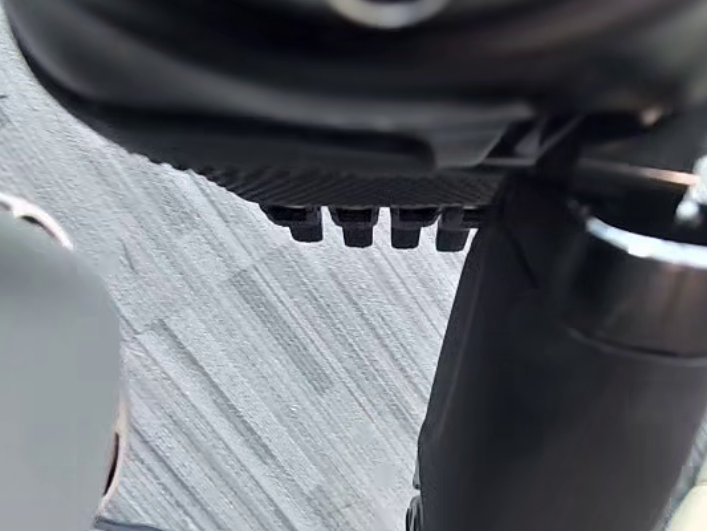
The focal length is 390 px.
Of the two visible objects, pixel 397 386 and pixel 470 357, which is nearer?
pixel 470 357

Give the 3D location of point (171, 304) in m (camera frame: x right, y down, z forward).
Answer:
(-0.251, 0.056, 0.572)

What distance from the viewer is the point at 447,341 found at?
0.067 m

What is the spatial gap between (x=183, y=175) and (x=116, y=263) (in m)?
0.151

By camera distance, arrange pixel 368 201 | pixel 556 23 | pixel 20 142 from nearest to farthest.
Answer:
pixel 556 23 < pixel 368 201 < pixel 20 142

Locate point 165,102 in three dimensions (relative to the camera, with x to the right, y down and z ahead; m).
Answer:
(-0.023, -0.019, 0.052)

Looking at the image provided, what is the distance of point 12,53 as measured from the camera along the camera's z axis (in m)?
0.561

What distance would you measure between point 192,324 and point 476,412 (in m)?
0.579

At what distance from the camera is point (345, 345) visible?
645mm

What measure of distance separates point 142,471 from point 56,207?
0.359 metres

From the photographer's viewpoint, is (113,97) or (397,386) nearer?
(113,97)

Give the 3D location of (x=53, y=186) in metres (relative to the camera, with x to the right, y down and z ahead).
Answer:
(-0.380, -0.098, 0.549)

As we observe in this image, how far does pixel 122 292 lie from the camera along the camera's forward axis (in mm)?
555

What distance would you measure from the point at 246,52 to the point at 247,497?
0.647m

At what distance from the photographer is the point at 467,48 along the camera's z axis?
40 millimetres

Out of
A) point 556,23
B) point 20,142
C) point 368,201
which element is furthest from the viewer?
point 20,142

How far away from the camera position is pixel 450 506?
6.0 cm

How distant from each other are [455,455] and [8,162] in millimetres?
672

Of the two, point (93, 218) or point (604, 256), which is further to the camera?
point (93, 218)

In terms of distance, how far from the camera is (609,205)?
0.046m

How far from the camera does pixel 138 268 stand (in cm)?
56.5

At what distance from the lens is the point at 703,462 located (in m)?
0.732

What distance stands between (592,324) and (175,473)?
2.058 feet
